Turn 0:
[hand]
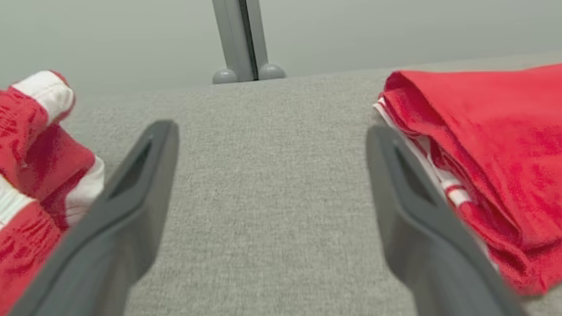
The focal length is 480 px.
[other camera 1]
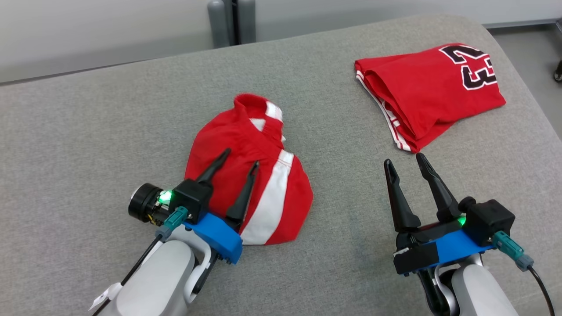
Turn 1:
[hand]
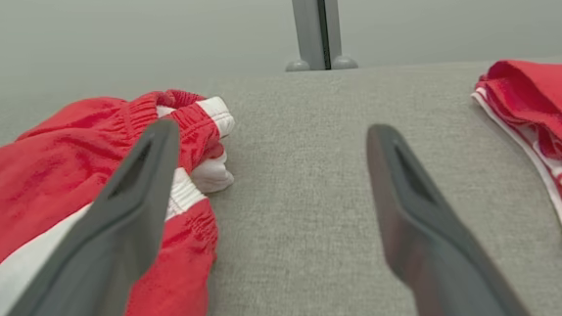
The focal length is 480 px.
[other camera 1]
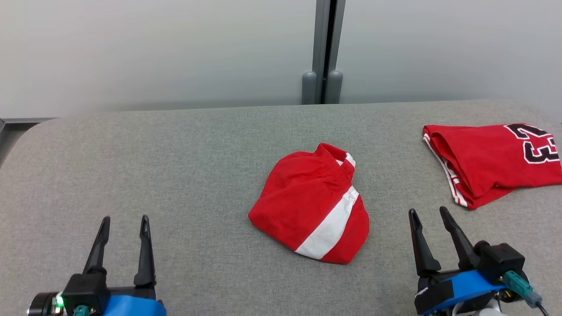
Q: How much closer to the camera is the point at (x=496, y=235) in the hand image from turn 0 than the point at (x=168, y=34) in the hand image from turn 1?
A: 51.0 cm.
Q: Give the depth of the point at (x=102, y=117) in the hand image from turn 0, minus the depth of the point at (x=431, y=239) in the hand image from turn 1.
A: 31.0 cm.
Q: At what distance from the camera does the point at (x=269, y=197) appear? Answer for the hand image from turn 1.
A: 27.9 cm.
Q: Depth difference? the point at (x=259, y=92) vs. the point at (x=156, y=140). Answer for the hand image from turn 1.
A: 30.5 cm.
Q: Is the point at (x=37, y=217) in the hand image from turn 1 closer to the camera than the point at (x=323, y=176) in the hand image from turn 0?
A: Yep.
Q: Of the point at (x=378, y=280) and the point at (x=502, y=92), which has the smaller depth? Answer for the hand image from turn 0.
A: The point at (x=378, y=280).
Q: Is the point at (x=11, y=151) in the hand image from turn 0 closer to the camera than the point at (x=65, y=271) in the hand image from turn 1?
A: Nope.
